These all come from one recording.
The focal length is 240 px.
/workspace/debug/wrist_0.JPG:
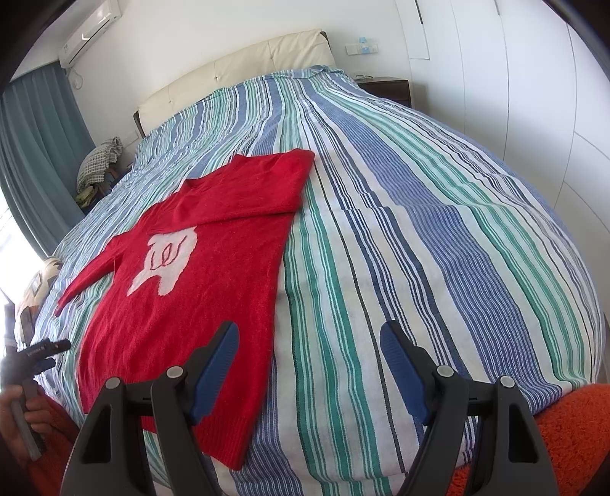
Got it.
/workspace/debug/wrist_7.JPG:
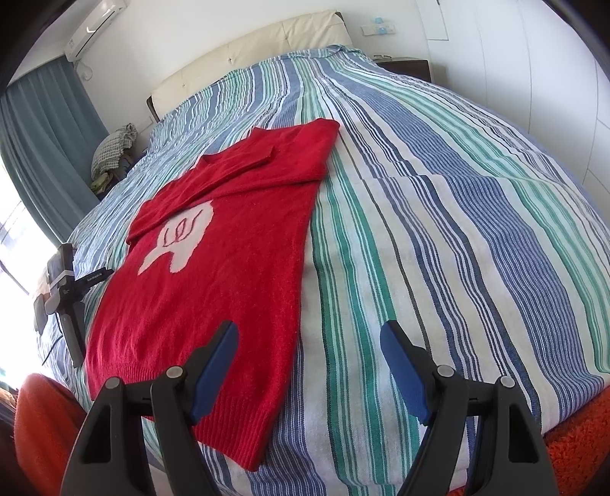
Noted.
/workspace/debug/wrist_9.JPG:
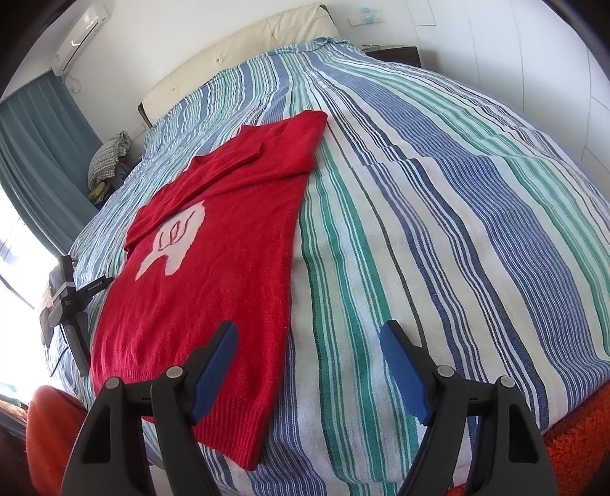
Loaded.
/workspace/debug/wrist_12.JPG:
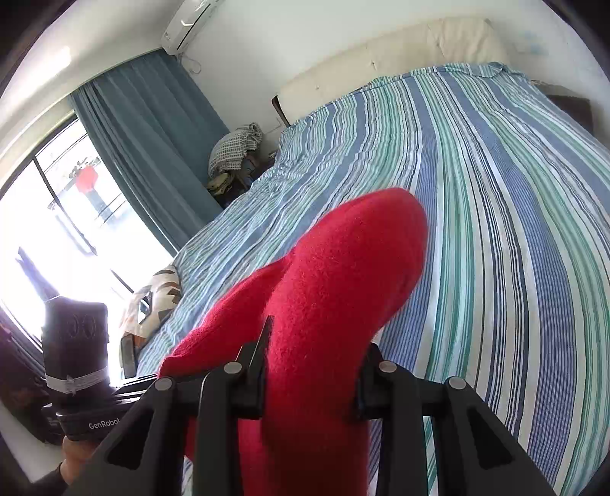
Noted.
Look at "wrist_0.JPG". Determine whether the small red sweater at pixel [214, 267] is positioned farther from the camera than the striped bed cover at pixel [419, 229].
Yes.
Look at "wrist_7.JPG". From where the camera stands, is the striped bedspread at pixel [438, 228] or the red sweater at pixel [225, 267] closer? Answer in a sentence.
The striped bedspread is in front.
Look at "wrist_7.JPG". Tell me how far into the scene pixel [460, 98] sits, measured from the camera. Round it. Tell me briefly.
Looks like 30 centimeters.
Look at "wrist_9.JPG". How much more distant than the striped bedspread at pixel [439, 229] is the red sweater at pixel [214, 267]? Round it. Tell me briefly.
Around 5 centimeters deeper.
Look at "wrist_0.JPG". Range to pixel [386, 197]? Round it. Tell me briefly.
Maybe 26 centimeters.
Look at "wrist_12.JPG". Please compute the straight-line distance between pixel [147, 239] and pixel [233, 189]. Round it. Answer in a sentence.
It's about 97 centimeters.
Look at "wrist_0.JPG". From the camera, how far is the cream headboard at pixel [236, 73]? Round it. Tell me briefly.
About 121 centimeters from the camera.
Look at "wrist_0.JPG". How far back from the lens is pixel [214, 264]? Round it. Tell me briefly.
About 25 centimeters.
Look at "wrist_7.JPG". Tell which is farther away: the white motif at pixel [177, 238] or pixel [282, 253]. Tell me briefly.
Farther: the white motif at pixel [177, 238]
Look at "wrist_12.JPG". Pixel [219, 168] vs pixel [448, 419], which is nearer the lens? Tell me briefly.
Closer: pixel [448, 419]
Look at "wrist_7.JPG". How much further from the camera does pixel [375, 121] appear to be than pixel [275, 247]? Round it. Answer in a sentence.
Pixel [375, 121] is farther by 11 centimeters.
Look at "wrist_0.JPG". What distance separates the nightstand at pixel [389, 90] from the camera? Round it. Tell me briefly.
121 centimeters, roughly.
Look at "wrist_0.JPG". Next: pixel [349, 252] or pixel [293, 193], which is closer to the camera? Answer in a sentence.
Pixel [349, 252] is nearer the lens.
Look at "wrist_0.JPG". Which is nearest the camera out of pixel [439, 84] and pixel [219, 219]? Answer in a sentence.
It's pixel [219, 219].
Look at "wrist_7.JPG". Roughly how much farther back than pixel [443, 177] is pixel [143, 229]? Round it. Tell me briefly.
By about 16 centimeters.
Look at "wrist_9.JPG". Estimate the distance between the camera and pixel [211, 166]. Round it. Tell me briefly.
Maybe 36 centimeters.
